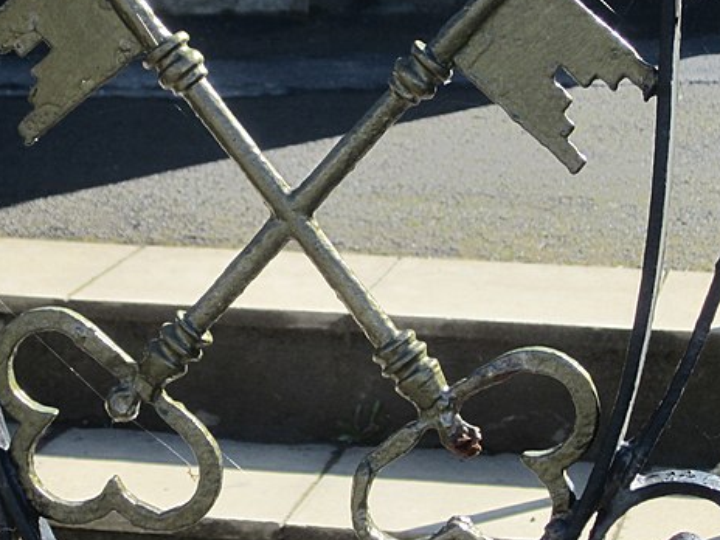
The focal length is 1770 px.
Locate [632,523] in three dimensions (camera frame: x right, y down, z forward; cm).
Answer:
(43, 40, 282)

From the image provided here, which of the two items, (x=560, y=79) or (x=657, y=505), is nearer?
(x=657, y=505)

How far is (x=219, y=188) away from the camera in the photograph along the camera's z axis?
431 cm

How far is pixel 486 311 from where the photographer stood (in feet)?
10.2

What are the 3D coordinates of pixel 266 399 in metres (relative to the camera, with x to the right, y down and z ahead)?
(-0.17, 0.23, 3.17)

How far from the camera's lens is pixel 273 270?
3411 mm

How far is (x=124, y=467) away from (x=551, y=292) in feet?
2.77

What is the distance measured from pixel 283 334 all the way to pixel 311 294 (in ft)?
0.39

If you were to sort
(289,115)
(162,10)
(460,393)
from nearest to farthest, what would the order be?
(460,393), (289,115), (162,10)

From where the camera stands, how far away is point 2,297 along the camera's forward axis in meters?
3.23

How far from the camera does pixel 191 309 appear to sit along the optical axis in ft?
5.78

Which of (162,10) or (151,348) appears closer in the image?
(151,348)

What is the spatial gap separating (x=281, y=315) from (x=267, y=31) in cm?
355

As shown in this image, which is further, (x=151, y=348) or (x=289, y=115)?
(x=289, y=115)

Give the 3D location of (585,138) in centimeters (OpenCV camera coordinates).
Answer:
(62, -36, 493)

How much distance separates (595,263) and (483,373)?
6.79 feet

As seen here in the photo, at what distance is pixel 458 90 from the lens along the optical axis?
571 cm

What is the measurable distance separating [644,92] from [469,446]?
38cm

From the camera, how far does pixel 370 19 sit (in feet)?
22.5

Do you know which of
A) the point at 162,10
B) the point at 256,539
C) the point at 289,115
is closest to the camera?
the point at 256,539

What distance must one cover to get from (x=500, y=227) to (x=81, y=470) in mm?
1325

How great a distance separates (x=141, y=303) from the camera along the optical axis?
10.4ft

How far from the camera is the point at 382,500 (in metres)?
2.89
